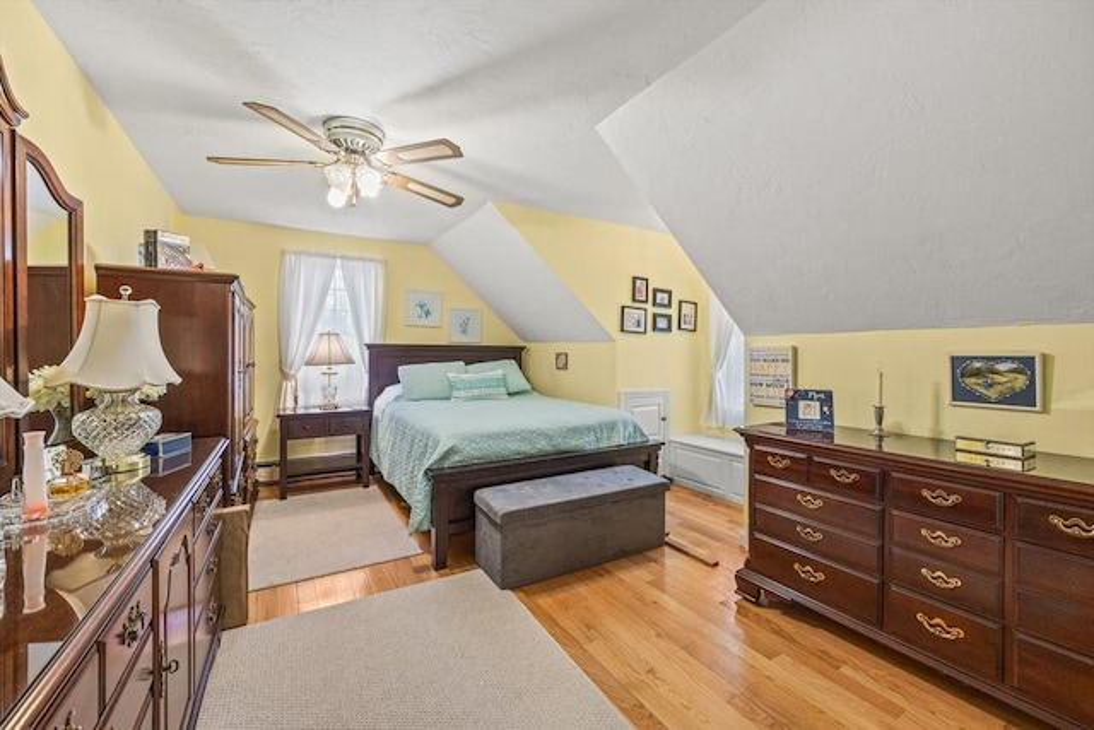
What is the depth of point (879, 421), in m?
2.145
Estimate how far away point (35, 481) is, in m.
0.996
